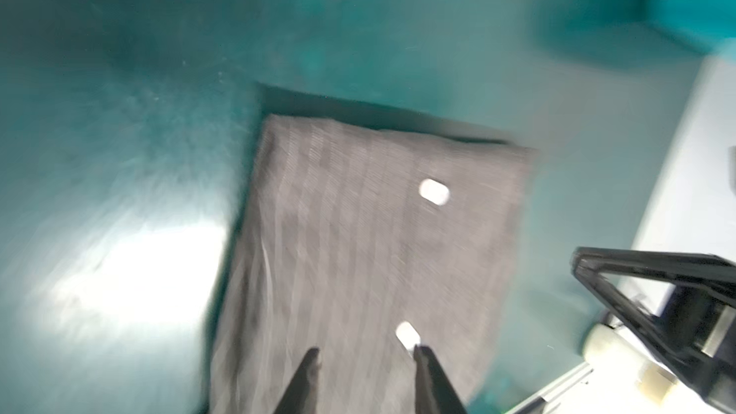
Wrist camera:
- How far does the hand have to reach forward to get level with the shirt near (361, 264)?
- 84 mm
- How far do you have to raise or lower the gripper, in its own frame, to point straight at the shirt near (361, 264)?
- down 31 mm
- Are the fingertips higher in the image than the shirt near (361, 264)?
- no
